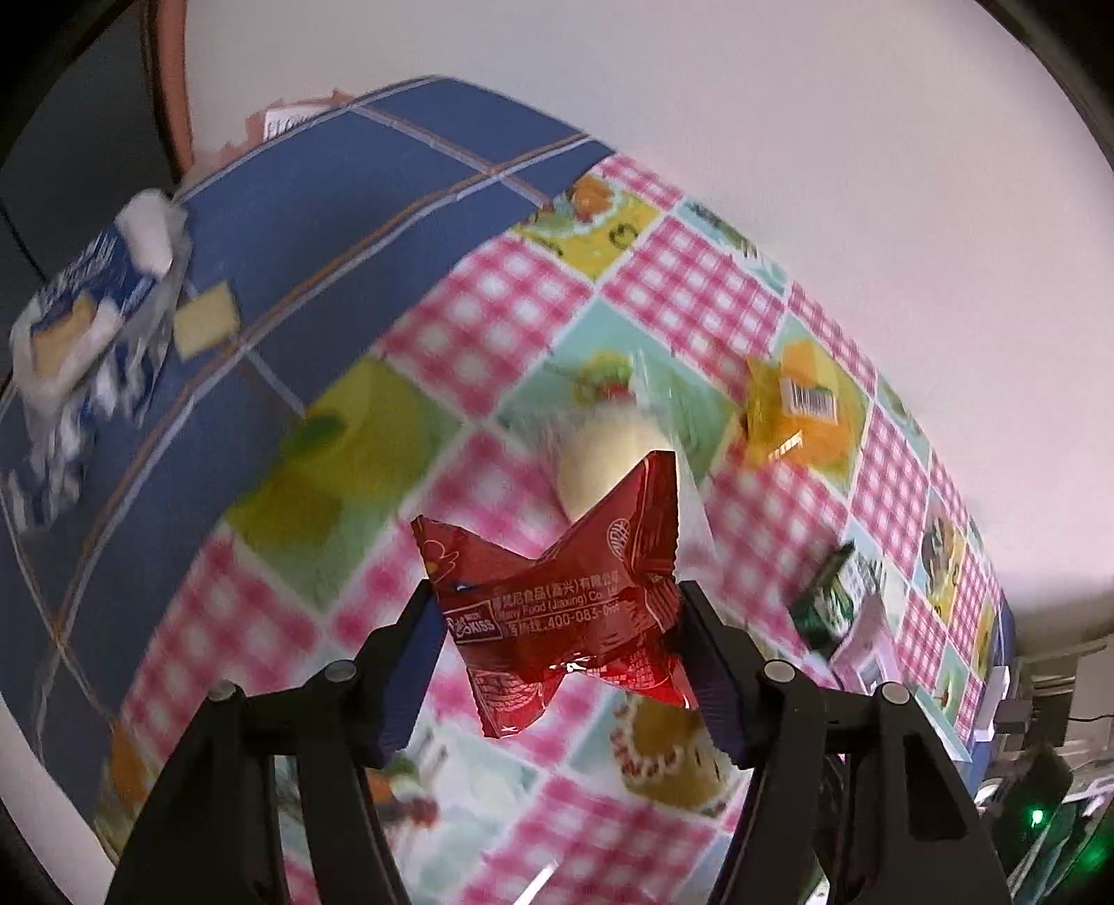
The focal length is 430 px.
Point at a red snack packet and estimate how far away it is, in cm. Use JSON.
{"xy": [565, 613], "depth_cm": 9.8}
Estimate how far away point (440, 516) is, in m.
0.191
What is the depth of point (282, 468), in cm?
17.3
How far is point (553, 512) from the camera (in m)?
0.208
